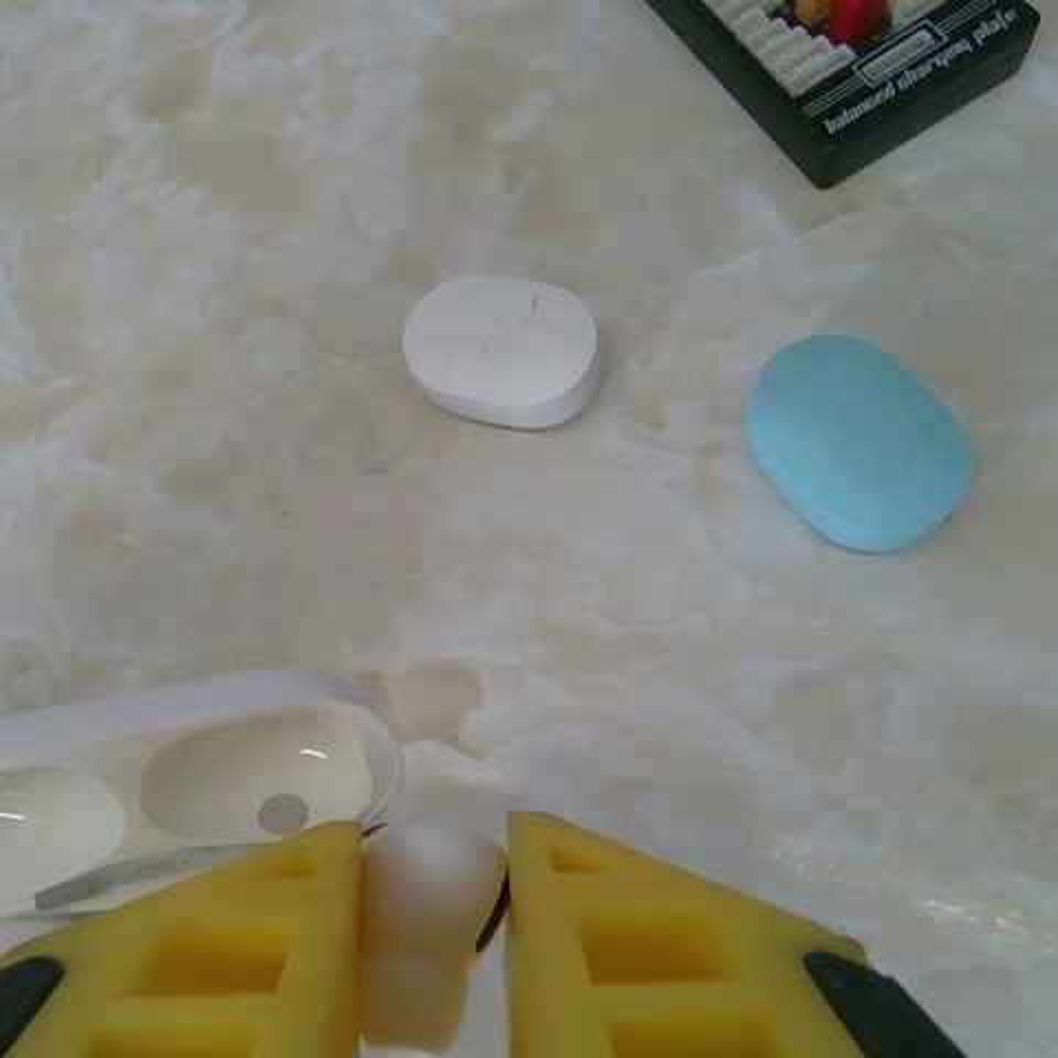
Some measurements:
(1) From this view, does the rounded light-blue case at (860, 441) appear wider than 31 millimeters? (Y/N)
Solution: Y
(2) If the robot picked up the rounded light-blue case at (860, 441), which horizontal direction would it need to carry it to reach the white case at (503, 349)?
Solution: left
